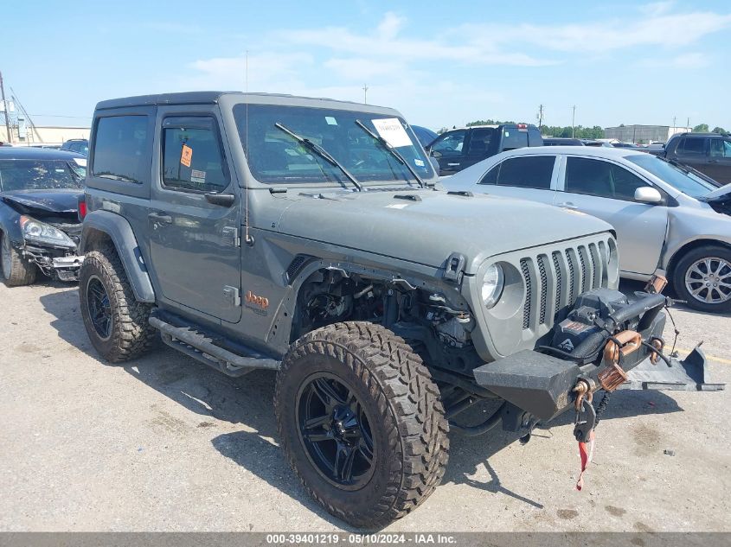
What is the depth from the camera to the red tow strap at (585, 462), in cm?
282.8
